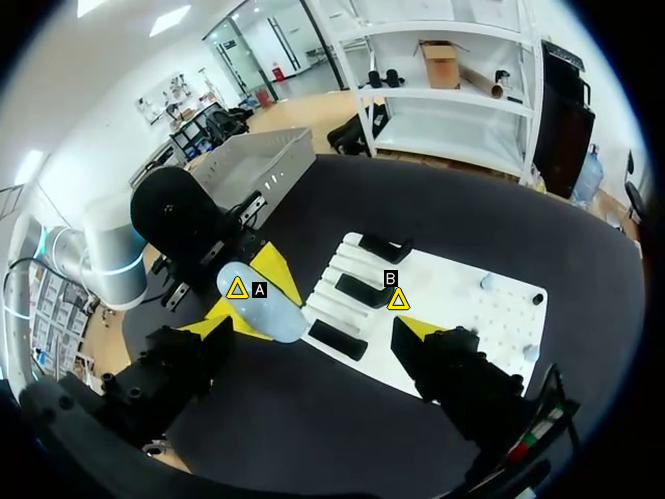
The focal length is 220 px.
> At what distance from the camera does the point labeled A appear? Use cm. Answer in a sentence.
The range from the camera to the point labeled A is 10.1cm.
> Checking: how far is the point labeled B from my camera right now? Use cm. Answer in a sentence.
Seen from the camera, the point labeled B lies at a depth of 23.2cm.
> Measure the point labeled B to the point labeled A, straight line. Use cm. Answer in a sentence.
Between the point labeled B and the point labeled A, the distance is 18.9cm.
